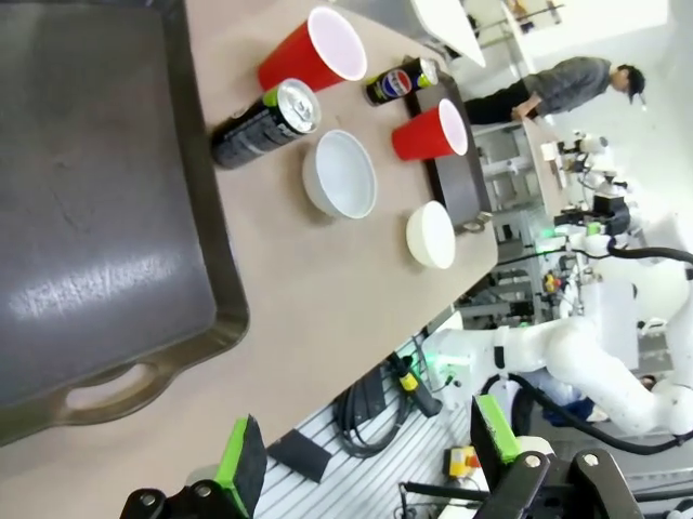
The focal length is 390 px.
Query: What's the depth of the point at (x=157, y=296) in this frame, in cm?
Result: About 31.2cm.
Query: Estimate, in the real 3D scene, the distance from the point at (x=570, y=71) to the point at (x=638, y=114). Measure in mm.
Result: roughly 2002mm
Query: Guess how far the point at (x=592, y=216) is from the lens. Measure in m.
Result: Roughly 0.708m from the viewpoint.
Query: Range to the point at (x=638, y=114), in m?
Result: That's 2.959m.
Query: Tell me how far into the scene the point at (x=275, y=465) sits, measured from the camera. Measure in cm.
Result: The camera is 54.2cm from the point at (x=275, y=465).
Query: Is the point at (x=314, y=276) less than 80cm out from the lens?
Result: Yep.
